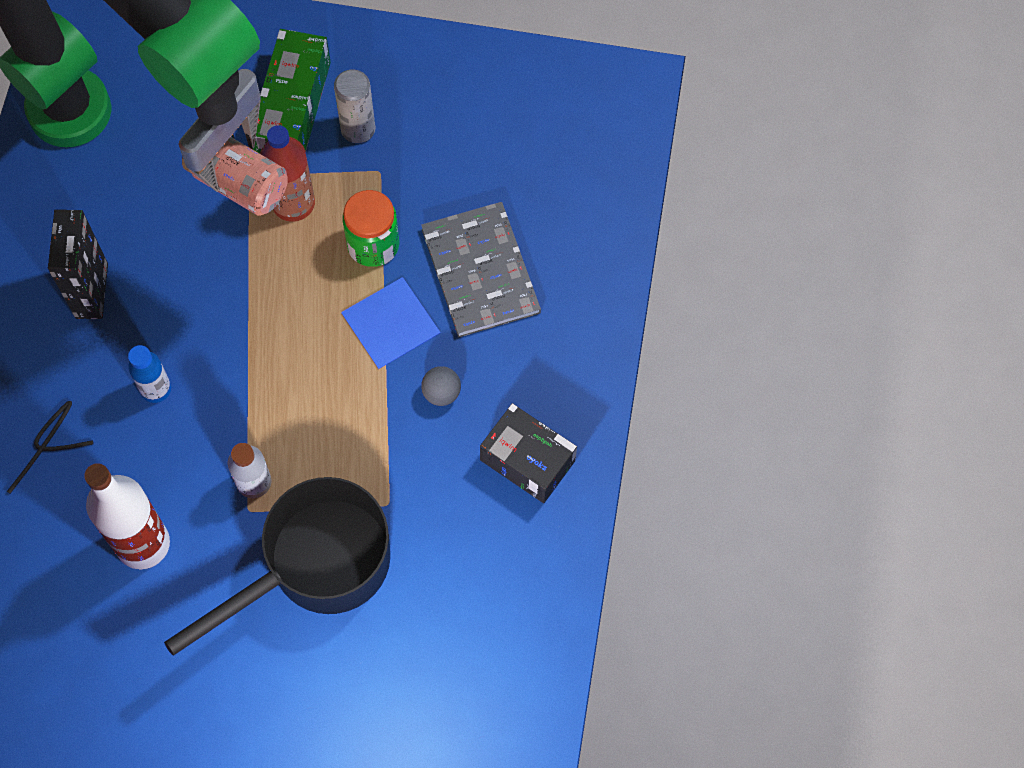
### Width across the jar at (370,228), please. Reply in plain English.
Width-wise, the jar at (370,228) comes in at 8 cm.

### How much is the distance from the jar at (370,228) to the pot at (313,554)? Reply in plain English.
The jar at (370,228) and the pot at (313,554) sit about 47 cm from each other.

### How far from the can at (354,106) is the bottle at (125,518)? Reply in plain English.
The straight-line distance between the bottle at (125,518) and the can at (354,106) is 72 cm.

